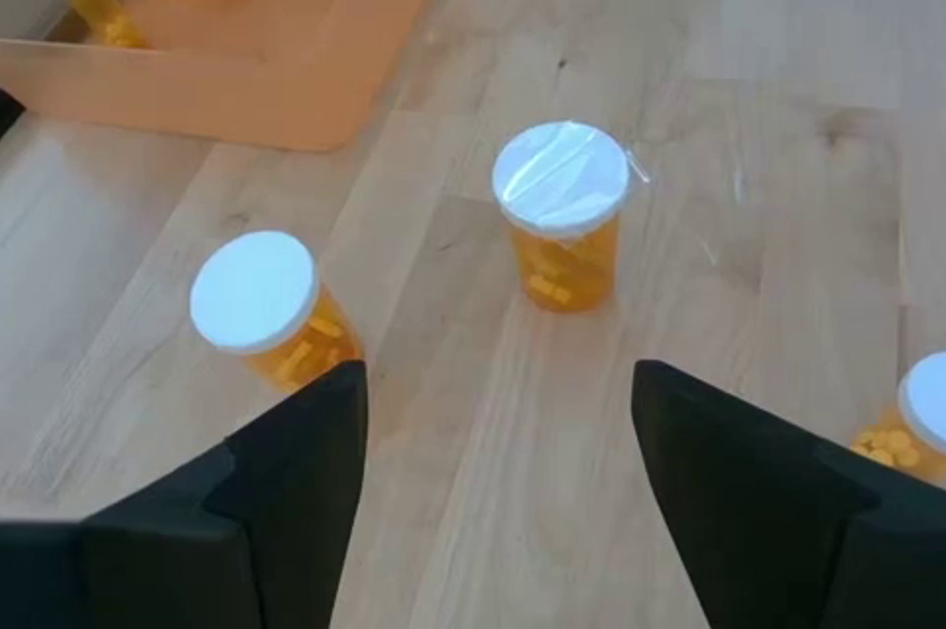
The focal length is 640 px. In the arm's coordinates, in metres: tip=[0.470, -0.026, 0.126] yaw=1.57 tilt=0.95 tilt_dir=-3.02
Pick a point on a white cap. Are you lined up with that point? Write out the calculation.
White cap: at (254, 291)
Spot straight below the gripper: (543, 545)
Gap right in the image ≈ -0.086 m
Gap up in the image ≈ 0.070 m
Image right, in the arm's axes = (cos(yaw), sin(yaw)) = (cos(1.57), sin(1.57)) = (0.001, 1.000)
Image up, in the arm's axes = (-sin(yaw), cos(yaw)) = (-1.000, 0.001)
Move = gap right * image right + gap up * image up = -0.086 * (0.001, 1.000) + 0.070 * (-1.000, 0.001) = (-0.070, -0.086) m
Goal = tip + move = (0.470, -0.026) + (-0.070, -0.086) = (0.400, -0.112) m
Distance to move = sqrt((-0.070)^2 + (-0.086)^2) = 0.111 m
Lined up (within 0.02 m)? 0.111 >= 0.02, so no
